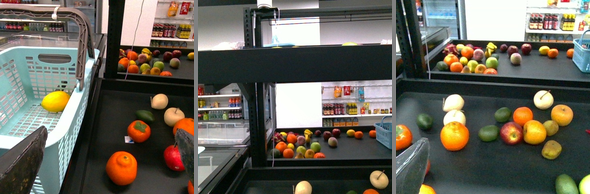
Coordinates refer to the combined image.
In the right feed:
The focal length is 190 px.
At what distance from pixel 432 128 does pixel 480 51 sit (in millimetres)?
934

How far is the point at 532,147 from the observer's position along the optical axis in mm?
673

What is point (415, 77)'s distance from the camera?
105.1cm

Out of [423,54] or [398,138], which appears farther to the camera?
[423,54]

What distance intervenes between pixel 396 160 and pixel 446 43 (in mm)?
1853

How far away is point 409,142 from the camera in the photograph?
2.180 ft

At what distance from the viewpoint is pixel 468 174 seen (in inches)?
22.93

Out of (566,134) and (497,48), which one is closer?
(566,134)

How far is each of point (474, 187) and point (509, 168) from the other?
4.79 inches

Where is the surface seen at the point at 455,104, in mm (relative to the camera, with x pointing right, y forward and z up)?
(-159, 832, -33)

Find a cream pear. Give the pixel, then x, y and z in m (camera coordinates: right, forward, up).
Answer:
(543, 99), at (0.229, 0.870, -0.010)

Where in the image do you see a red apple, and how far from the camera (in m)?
[511, 132], 0.666 m

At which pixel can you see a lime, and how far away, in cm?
[566,189], 48.8 cm

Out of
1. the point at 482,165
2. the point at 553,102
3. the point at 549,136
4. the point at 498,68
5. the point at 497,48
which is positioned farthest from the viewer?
the point at 497,48

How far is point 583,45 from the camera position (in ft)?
5.140

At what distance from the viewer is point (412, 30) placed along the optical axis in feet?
3.083

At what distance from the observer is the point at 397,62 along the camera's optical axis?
3.465ft

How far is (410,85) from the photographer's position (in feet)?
3.349

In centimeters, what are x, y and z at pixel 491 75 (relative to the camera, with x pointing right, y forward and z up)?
(-0.7, 109.1, 12.4)

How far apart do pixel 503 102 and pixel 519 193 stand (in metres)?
0.475
